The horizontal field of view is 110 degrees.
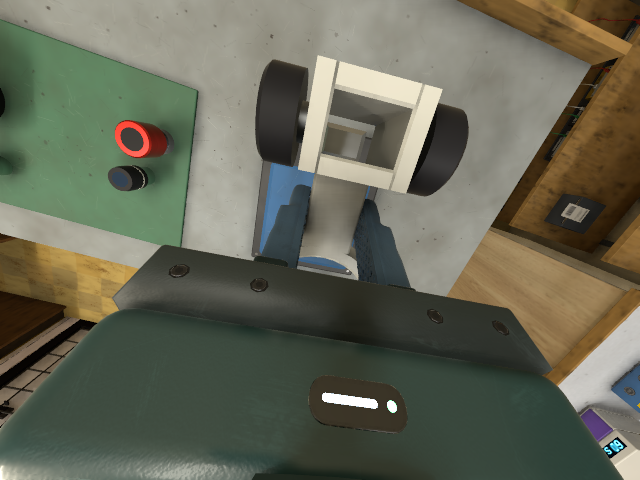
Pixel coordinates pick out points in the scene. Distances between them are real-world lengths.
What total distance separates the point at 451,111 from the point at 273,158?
7.9cm

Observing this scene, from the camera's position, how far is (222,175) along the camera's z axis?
1.280 feet

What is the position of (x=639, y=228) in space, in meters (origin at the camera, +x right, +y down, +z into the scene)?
(0.841, -0.030, 0.590)

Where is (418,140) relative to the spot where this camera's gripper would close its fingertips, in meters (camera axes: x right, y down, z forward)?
(0.030, -0.016, -0.062)

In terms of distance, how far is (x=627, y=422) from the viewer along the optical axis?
0.613 meters

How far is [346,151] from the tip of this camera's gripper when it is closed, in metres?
0.038

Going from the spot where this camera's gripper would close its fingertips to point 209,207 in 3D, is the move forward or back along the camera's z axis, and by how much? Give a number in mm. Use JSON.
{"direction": "forward", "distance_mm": 260}

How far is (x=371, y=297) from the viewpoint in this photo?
0.065 m

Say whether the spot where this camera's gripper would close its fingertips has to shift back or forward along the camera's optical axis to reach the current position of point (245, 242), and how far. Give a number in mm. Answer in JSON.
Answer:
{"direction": "forward", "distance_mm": 286}

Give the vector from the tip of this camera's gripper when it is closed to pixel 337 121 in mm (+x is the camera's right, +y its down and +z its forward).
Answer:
(20, -168, 211)

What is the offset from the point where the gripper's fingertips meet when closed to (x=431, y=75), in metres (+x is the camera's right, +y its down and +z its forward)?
(0.161, -0.227, 0.190)

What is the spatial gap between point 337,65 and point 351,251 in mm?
105

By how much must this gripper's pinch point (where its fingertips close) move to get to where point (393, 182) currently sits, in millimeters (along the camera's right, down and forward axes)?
(22, -1, -56)

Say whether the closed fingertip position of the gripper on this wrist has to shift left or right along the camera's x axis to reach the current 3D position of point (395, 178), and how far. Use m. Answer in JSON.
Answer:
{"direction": "right", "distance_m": 0.023}

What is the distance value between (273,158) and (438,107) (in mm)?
74

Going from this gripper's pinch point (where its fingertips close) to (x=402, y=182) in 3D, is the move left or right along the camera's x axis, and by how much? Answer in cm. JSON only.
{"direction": "right", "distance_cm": 2.6}

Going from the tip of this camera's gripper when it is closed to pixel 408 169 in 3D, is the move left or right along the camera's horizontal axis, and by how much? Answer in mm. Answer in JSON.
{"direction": "right", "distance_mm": 28}

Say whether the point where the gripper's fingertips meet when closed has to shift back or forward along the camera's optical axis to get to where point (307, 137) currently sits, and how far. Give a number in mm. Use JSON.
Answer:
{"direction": "back", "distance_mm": 63}

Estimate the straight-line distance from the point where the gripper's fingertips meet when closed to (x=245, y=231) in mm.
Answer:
316

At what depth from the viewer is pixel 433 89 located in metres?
0.082
